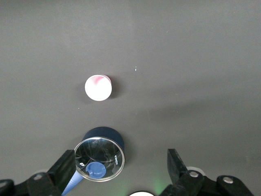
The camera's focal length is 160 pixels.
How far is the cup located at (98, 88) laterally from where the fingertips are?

8.7 cm to the left

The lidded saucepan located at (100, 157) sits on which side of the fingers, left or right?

left

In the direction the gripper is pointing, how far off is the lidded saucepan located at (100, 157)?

35.5 cm

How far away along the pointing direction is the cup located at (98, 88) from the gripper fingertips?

30.8 cm

